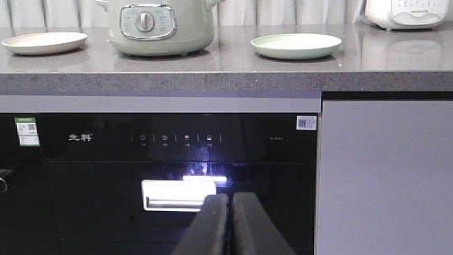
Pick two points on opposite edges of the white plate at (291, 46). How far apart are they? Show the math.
Actual size: about 19.5 cm
Edges: (253, 46), (338, 46)
Size in the image = 338 - 253 = 85 px
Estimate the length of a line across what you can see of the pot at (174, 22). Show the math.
Actual size: about 24.7 cm
Edges: (108, 25), (212, 21)
Size in the image = sqrt((212 - 108)^2 + (25 - 21)^2) = 104 px
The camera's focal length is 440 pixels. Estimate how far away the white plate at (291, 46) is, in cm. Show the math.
Depth = focal length * actual size / size in the image = 440 * 19.5 / 85 = 100.9 cm
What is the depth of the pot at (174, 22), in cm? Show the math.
Depth = focal length * actual size / size in the image = 440 * 24.7 / 104 = 104.5 cm
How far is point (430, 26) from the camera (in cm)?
129.6
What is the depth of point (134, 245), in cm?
108.1
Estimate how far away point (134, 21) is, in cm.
100.8
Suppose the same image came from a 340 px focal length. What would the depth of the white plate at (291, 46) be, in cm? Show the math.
Depth = focal length * actual size / size in the image = 340 * 19.5 / 85 = 78.0 cm
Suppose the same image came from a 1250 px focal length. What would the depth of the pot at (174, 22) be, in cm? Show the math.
Depth = focal length * actual size / size in the image = 1250 * 24.7 / 104 = 296.9 cm
